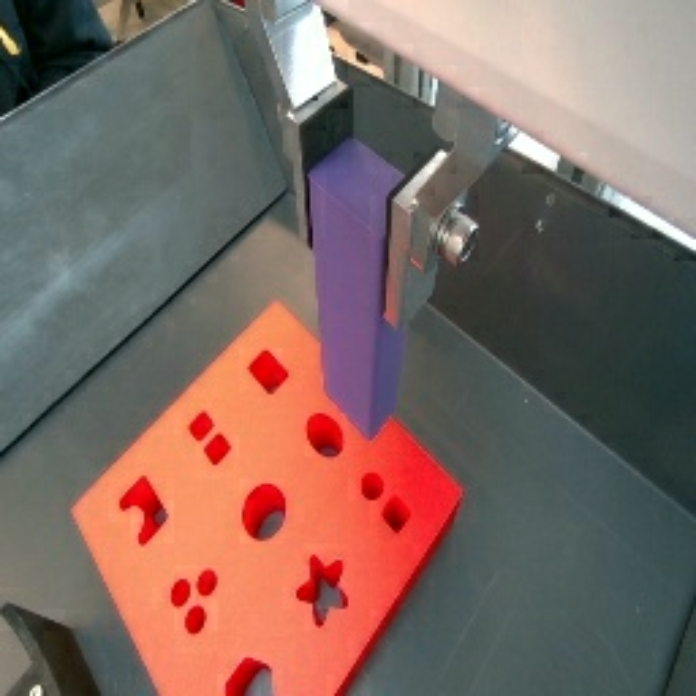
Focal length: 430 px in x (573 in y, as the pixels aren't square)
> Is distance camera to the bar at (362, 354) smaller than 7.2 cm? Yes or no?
No.
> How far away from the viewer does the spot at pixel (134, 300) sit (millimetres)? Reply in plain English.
Seen from the camera, the spot at pixel (134, 300) lies at a depth of 489 mm.
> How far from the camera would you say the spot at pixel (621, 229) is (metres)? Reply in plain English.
The range from the camera to the spot at pixel (621, 229) is 0.312 m.
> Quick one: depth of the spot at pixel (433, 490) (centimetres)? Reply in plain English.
Relative to the camera, the spot at pixel (433, 490) sits at a depth of 33.0 cm.
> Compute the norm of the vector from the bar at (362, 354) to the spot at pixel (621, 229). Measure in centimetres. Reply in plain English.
The bar at (362, 354) and the spot at pixel (621, 229) are 25.7 cm apart.
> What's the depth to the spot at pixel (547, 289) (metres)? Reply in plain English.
The depth of the spot at pixel (547, 289) is 0.372 m.
